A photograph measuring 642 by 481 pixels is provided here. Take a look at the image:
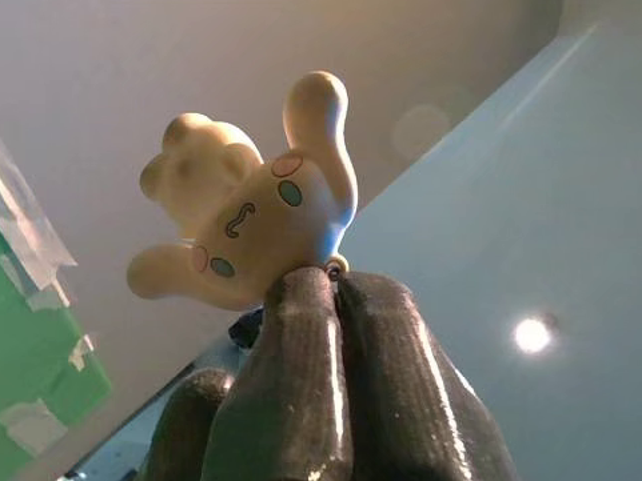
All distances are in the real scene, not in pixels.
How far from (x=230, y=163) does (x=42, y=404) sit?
58.7 centimetres

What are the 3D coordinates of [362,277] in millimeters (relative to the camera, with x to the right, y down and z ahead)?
(7, 7, 96)

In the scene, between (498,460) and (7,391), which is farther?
(7,391)

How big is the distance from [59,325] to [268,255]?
21.38 inches

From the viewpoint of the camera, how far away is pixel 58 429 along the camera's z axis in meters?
0.61

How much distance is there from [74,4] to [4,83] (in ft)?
0.32

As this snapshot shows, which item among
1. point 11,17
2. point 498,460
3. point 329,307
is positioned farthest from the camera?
point 11,17

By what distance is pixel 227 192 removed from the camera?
11.4 cm

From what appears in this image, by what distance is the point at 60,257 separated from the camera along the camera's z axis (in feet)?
1.78

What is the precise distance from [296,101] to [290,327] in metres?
0.05

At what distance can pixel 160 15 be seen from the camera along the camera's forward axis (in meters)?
0.56

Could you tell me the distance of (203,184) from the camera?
0.383 ft

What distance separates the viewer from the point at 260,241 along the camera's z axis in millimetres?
103

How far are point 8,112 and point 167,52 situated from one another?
185 mm

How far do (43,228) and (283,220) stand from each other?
49.3 cm

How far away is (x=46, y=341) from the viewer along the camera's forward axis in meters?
0.56

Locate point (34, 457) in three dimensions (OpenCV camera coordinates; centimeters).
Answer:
(-32.8, 24.9, 59.3)

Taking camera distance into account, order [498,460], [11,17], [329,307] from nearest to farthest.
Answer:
1. [498,460]
2. [329,307]
3. [11,17]

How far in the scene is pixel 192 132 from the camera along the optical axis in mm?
115

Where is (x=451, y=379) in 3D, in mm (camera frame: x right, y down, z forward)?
(15, 17, 65)

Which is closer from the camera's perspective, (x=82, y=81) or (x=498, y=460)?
(x=498, y=460)

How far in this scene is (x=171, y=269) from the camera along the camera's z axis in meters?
0.11

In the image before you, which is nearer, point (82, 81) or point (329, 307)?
point (329, 307)
